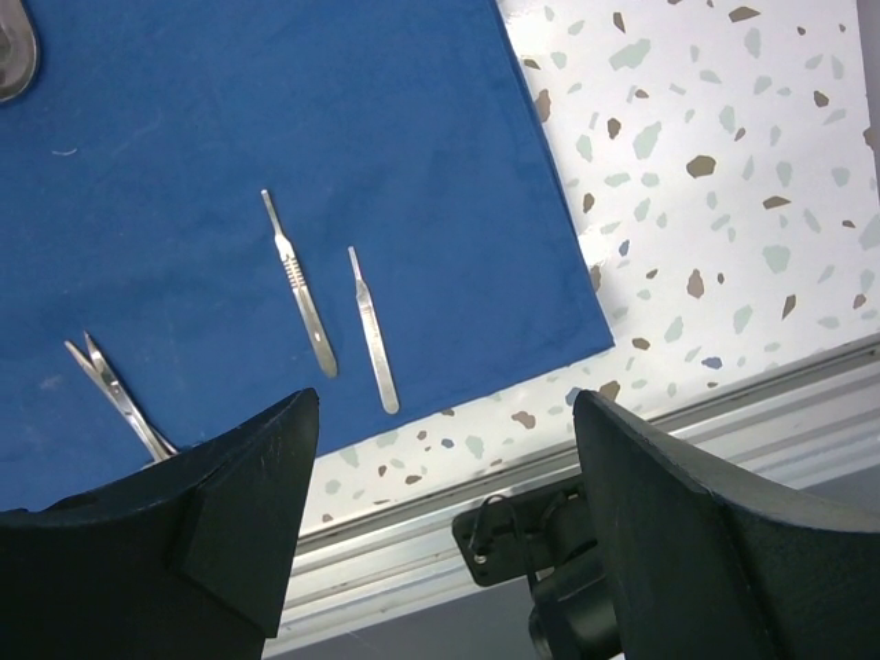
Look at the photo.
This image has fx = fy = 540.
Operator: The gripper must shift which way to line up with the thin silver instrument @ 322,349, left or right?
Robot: My answer: left.
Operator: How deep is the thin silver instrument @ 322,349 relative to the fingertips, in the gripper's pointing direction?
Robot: Something like 16 cm.
